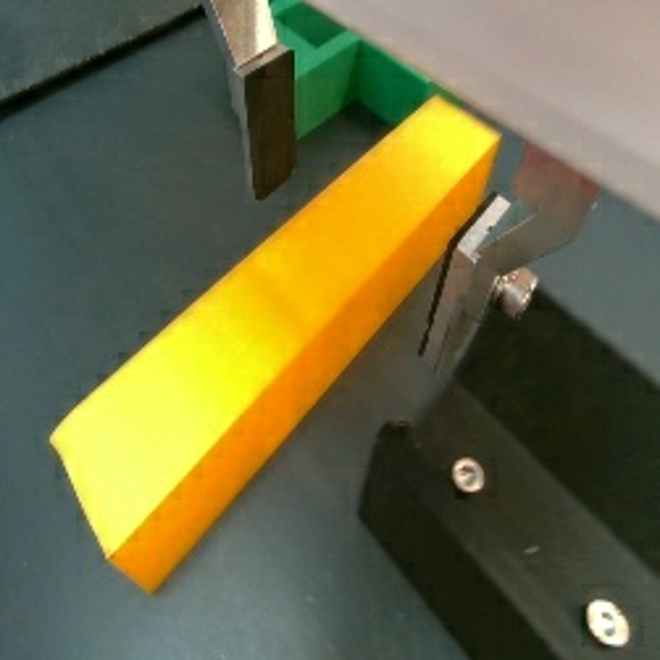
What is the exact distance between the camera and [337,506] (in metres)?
0.150

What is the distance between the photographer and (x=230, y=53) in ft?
0.409

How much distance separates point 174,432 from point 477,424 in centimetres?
11.0

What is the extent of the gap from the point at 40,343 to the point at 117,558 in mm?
106

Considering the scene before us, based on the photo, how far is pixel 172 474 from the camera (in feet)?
0.376

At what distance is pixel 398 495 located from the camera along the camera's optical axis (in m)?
0.113

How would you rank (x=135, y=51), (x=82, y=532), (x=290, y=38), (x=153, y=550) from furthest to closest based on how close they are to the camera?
(x=135, y=51), (x=290, y=38), (x=82, y=532), (x=153, y=550)

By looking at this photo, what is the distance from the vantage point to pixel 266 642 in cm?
12.9

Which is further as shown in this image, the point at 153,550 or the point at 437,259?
the point at 437,259

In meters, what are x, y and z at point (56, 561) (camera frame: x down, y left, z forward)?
(0.059, 0.093, 0.137)

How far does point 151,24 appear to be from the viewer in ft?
0.938

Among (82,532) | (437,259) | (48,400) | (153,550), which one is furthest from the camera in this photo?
(437,259)

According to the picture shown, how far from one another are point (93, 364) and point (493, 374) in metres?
0.164

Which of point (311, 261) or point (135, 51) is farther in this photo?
point (135, 51)

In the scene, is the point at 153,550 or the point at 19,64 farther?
the point at 19,64

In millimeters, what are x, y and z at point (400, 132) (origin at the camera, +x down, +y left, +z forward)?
(-68, -33, 191)

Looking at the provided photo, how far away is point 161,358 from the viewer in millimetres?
132

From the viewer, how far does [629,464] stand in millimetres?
139

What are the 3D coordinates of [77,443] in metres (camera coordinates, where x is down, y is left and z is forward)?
(0.025, 0.074, 0.118)

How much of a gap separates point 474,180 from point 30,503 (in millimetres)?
207

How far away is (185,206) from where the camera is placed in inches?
8.53

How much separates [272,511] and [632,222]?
0.725 feet

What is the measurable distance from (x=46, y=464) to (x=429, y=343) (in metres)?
0.145
